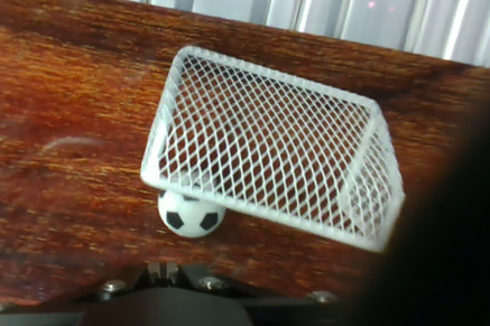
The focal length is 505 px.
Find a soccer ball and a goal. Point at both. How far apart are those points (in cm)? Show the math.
Soccer ball: pixel (192, 213), depth: about 25.0 cm
Goal: pixel (275, 147), depth: about 27.4 cm
Offset in the image plane: about 5.6 cm
Depth offset = 27.4 - 25.0 = 2.4 cm
Distance = sqrt(offset in the image plane^2 + depth offset^2) = sqrt(5.6^2 + 2.4^2) = 6.1 cm
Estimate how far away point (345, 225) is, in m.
0.230
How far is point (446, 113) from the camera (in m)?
0.274
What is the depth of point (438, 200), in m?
0.283
